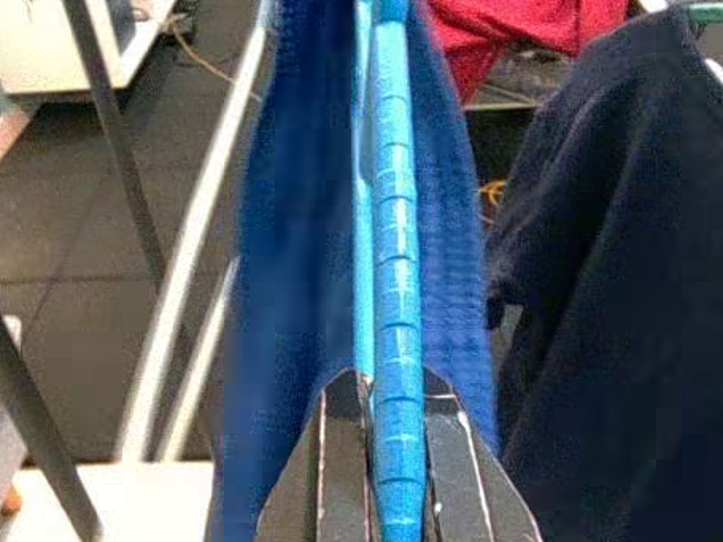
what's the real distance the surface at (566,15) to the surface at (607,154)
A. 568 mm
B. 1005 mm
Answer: B. 1005 mm
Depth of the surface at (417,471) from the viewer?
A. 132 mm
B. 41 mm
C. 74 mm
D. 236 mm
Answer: C. 74 mm
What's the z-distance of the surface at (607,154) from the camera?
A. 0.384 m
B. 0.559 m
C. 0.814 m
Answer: A. 0.384 m
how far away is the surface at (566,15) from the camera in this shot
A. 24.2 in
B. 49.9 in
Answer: B. 49.9 in
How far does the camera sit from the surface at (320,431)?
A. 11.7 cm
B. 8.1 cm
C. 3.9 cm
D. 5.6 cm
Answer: B. 8.1 cm
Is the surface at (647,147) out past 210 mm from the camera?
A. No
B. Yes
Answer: B. Yes
